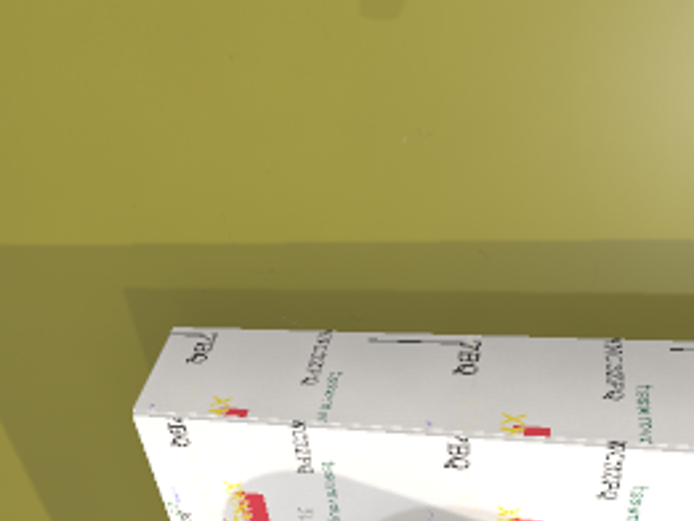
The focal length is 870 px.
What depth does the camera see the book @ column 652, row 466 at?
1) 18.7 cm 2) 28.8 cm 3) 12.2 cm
1
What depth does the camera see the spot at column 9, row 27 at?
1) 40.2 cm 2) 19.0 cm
2
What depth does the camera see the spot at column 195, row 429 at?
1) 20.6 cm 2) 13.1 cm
1
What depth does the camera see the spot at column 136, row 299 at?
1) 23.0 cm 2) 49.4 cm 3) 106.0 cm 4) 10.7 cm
1
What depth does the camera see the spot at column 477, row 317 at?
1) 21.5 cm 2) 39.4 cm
1
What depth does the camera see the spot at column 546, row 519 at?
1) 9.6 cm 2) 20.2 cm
2
